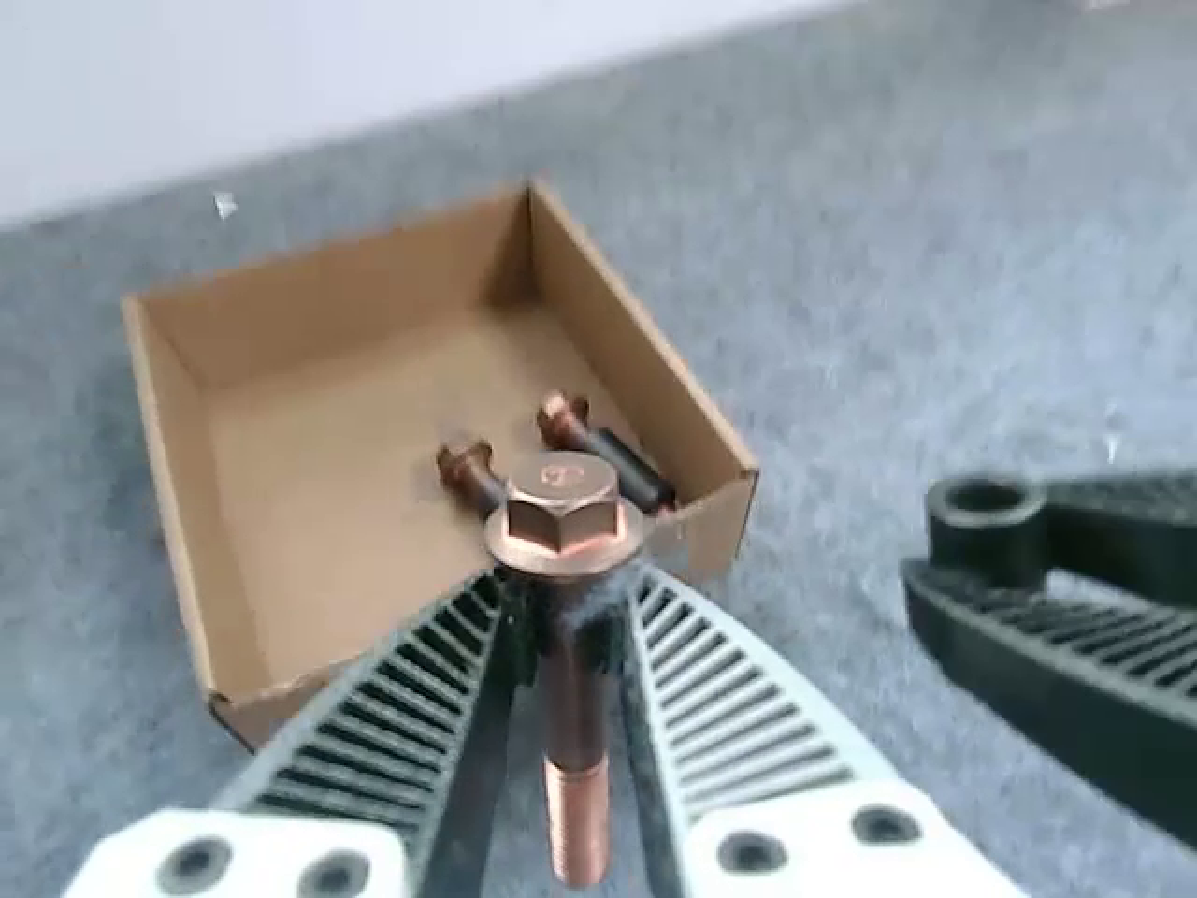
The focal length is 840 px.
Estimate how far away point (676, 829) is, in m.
0.079
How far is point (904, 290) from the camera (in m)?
0.357
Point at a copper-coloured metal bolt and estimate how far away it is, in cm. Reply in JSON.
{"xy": [563, 532], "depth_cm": 11.0}
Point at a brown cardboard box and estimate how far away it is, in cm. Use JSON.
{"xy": [305, 378], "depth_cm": 32.7}
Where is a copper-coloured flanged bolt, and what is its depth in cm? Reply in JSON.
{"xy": [462, 457], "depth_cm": 28.1}
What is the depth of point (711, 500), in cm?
23.6
